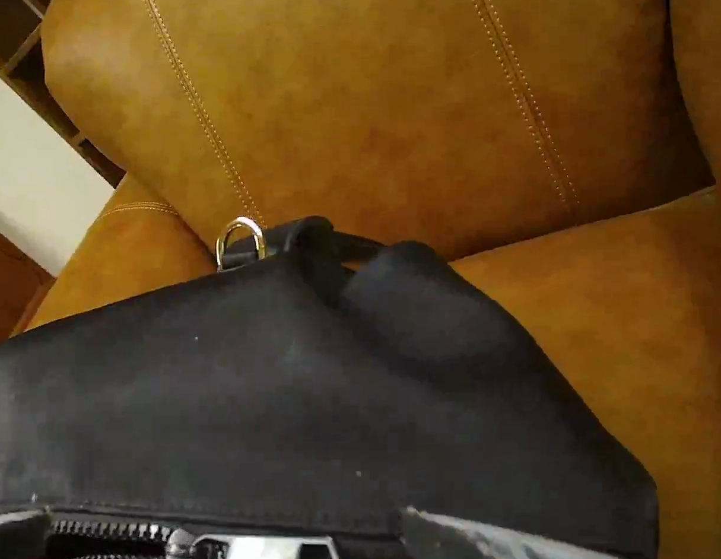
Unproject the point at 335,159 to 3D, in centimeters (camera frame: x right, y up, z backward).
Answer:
(-2.1, 11.5, -56.6)

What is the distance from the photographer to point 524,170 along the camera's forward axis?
1.716 feet

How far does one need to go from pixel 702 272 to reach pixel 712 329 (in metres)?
0.05

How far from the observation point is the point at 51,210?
7.391 ft

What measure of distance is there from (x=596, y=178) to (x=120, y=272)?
1.638ft

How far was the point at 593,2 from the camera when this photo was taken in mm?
464

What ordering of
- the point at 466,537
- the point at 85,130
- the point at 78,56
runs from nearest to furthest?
the point at 466,537
the point at 78,56
the point at 85,130

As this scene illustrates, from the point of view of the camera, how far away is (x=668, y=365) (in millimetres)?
357

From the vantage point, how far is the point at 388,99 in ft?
1.73

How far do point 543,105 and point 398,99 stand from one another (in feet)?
0.38

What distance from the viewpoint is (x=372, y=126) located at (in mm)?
541

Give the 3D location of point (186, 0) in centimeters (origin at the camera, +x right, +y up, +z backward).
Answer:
(-16.3, 28.1, -56.5)

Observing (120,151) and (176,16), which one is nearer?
(176,16)

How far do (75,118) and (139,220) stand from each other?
17.5 cm

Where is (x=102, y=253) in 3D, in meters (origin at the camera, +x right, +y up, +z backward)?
(-0.314, 0.042, -0.685)

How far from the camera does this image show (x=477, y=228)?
55.9 centimetres

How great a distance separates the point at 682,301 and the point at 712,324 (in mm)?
27

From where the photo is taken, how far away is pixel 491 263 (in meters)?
0.51

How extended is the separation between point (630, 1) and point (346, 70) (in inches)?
9.04

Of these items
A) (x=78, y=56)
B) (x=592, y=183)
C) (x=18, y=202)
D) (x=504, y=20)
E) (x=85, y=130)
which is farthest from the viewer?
(x=18, y=202)

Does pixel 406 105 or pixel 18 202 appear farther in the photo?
pixel 18 202

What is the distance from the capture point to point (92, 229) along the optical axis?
75.5 cm

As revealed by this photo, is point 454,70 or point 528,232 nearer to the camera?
point 454,70
